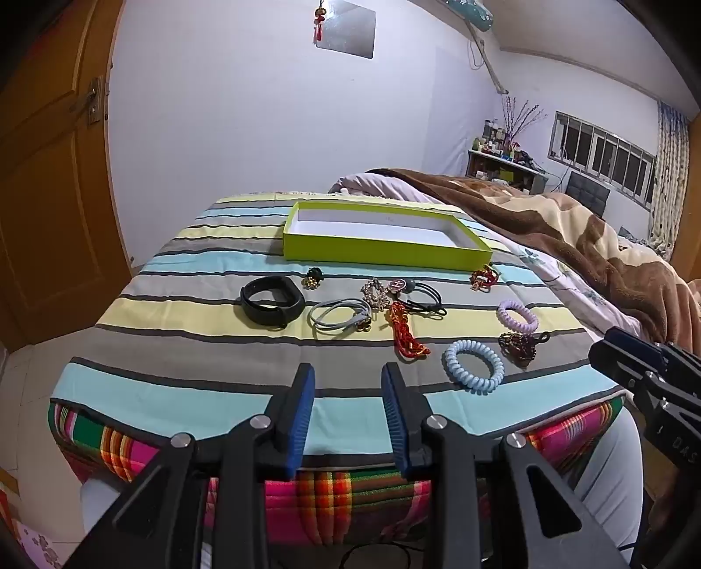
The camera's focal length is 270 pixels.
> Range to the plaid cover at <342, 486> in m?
roughly 0.125 m
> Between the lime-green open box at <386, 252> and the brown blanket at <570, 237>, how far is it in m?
roughly 0.824 m
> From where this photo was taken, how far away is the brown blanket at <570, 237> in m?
roughly 0.673 m
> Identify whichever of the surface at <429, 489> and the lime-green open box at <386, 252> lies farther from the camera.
the lime-green open box at <386, 252>
